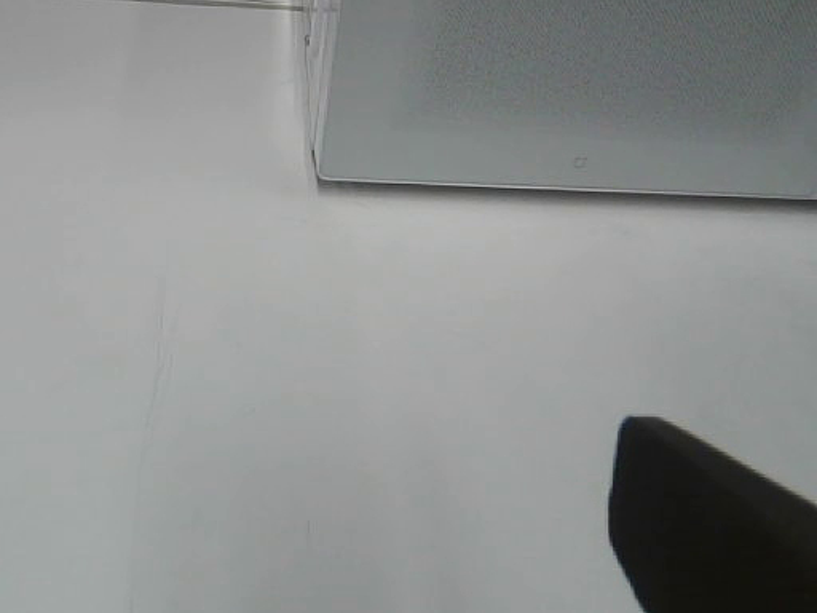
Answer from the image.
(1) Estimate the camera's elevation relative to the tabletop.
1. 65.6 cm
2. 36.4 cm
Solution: 2
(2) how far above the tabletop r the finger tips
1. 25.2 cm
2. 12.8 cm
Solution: 1
